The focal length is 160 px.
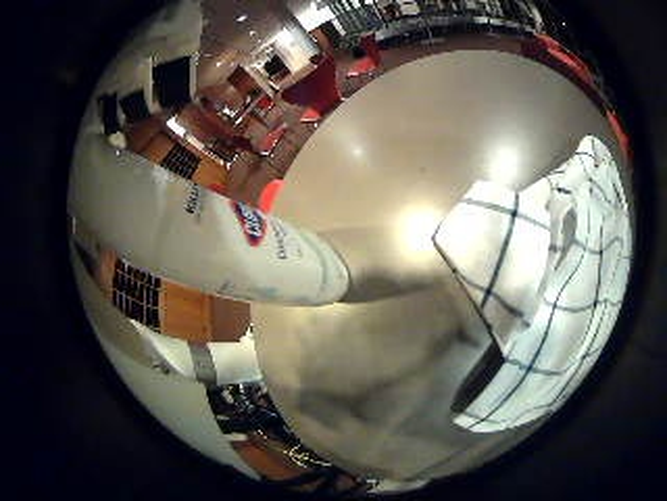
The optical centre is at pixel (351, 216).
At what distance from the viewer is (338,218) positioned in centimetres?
19.9

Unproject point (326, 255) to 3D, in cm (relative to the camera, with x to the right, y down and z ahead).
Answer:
(-2.5, 4.3, 14.0)

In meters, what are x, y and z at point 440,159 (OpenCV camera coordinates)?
(0.102, -0.057, 0.165)

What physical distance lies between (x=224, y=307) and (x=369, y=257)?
98.39 inches

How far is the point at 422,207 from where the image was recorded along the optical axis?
0.155m

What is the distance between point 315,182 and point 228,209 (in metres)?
0.176

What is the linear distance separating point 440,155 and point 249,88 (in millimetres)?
6365

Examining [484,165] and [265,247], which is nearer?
[265,247]

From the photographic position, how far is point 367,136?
241 mm

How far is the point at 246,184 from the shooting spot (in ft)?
7.635

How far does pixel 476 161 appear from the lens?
143 mm

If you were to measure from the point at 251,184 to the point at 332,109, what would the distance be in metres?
1.843

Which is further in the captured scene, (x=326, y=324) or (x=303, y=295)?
(x=326, y=324)

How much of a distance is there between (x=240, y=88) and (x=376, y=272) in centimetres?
645.9

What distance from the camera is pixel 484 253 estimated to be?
8.3cm

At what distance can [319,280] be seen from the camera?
0.404 ft

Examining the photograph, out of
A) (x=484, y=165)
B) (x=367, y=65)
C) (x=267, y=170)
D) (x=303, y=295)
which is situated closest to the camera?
(x=303, y=295)

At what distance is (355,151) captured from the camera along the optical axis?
23.9cm

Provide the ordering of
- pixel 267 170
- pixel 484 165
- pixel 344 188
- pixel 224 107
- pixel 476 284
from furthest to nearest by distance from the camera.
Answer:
pixel 224 107 → pixel 267 170 → pixel 344 188 → pixel 484 165 → pixel 476 284

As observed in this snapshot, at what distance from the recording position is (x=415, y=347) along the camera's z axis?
10.1 cm

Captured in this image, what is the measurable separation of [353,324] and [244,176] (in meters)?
3.244

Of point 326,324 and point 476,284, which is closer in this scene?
point 476,284

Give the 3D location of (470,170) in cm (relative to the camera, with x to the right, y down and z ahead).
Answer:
(12.6, -4.1, 14.3)
